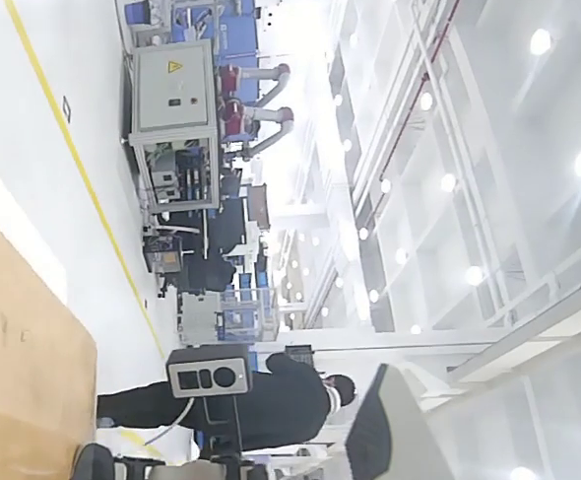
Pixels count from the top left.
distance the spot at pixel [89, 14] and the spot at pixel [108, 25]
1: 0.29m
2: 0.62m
2
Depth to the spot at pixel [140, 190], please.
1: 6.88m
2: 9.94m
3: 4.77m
3
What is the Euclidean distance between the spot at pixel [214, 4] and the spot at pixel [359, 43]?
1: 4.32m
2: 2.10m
2
